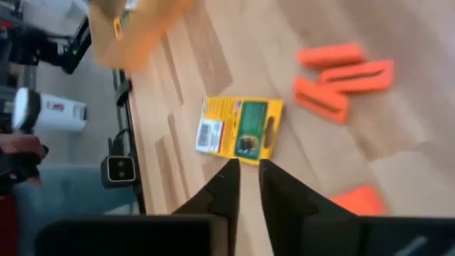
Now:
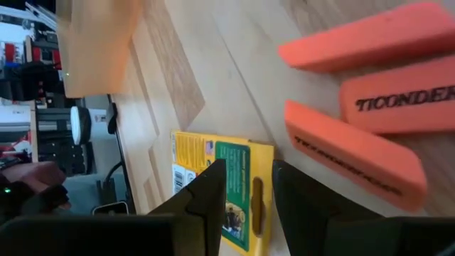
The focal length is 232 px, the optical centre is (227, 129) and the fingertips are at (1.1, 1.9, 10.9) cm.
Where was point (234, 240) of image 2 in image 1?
[248, 157]
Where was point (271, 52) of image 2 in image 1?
[285, 56]
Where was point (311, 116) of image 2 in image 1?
[307, 83]
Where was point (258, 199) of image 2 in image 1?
[270, 127]
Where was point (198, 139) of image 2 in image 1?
[229, 100]
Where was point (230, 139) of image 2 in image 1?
[255, 98]
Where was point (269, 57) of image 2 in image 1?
[283, 58]
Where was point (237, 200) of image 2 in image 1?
[254, 133]
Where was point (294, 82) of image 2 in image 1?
[298, 71]
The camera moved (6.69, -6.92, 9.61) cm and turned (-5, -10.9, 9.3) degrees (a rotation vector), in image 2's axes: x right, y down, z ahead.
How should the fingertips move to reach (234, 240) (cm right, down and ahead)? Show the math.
Same point in image 1: (248, 157)
Lens distortion: small
Without the rotation = (248, 157) rotated by (5, 10.9, -9.3) degrees = (296, 130)
Disparity in y = 130 - 240 = -110 px
Pixels from centre = 130 - 129 = 1 px
Depth = (focal length * move down - pixels from centre * move ahead) / disparity = (232 * (-6.92) - 1 * 9.61) / (-110) = (-1605.44 - 9.61) / (-110) = -1615.05 / (-110) = 14.7 cm
Right of the camera = (x - centre x) * depth / focal length = (234 - 227) * 14.7 / 232 = 0.4 cm
Down from the camera = (y - centre y) * depth / focal length = (240 - 129) * 14.7 / 232 = 7.0 cm
From the fingertips = (right, down, depth) - fingertips = (0.4, 7.0, 14.7) - (1.1, 1.9, 10.9) = (-0.7, 5.1, 3.8) cm
Would closing now pinch that exact spot? no
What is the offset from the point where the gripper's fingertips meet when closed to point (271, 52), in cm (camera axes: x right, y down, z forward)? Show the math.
Same point in image 1: (285, 56)
Lens distortion: small
Without the rotation = (285, 56) rotated by (5, 10.9, -9.3) degrees = (322, 14)
Disparity in x = 322 - 271 = 51 px
Pixels from centre = 322 - 227 = 95 px
Depth = (focal length * move right - pixels from centre * move ahead) / disparity = (232 * 6.69 - 95 * 9.61) / 51 = (1552.08 - 912.95) / 51 = 639.13 / 51 = 12.5 cm
Right of the camera = (x - centre x) * depth / focal length = (271 - 227) * 12.5 / 232 = 2.4 cm
Down from the camera = (y - centre y) * depth / focal length = (52 - 129) * 12.5 / 232 = -4.1 cm
From the fingertips = (right, down, depth) - fingertips = (2.4, -4.1, 12.5) - (1.1, 1.9, 10.9) = (1.3, -6.0, 1.6) cm
Would closing now pinch that exact spot? no
